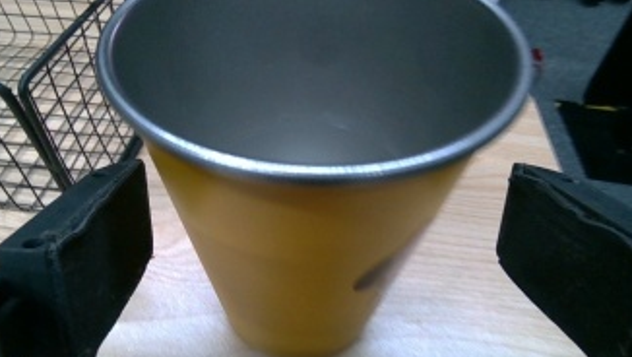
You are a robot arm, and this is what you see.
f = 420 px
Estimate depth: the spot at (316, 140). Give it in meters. 0.14 meters or so.
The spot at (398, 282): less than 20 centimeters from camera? yes
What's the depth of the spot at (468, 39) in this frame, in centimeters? Roughly 10 centimeters.
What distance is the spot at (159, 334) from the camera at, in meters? About 0.15 meters from the camera.
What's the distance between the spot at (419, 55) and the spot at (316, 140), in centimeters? About 4 centimeters apart.
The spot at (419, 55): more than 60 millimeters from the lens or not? yes
